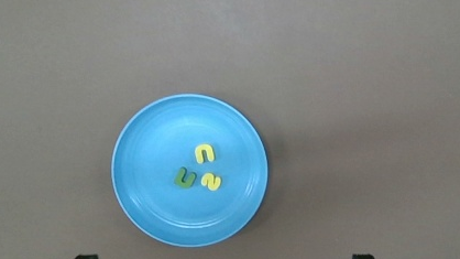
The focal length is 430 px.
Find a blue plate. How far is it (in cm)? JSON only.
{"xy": [196, 215], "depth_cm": 56.5}
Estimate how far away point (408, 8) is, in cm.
55.3
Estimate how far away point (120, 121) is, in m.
0.56
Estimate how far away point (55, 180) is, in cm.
56.6
